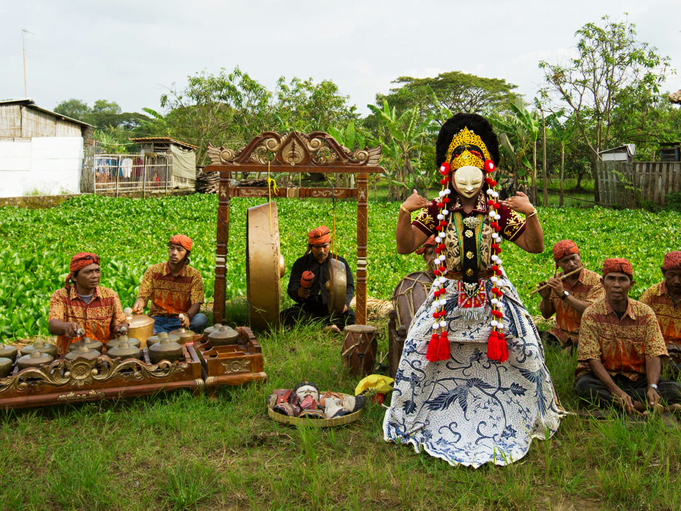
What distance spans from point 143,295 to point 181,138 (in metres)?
26.3

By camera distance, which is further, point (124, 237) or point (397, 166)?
point (397, 166)

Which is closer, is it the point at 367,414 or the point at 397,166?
the point at 367,414

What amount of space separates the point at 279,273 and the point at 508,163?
1753cm

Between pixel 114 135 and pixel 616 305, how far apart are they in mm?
45429

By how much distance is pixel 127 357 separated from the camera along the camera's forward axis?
447 centimetres

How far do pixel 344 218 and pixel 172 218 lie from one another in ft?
14.9

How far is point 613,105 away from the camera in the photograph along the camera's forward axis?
2232 cm

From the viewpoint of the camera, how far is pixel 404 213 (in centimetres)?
380

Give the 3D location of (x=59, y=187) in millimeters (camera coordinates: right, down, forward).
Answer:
(-9516, -2303, 20381)

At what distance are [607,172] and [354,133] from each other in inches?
332

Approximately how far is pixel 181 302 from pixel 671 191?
16209 millimetres

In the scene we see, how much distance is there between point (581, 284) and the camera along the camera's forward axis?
5.52 m

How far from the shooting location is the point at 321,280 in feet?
21.9

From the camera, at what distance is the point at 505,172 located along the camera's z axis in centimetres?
2199

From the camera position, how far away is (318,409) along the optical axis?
14.1 feet

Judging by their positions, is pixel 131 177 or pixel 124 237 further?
pixel 131 177

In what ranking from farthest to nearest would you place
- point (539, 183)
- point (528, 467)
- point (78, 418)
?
point (539, 183), point (78, 418), point (528, 467)

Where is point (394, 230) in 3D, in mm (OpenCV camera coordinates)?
(1266, -597, 14348)

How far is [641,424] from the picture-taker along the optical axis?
12.8ft

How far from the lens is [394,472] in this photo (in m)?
3.58

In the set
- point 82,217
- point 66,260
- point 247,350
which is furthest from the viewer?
point 82,217

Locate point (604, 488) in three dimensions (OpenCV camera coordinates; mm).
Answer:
(1452, 1279, 3349)
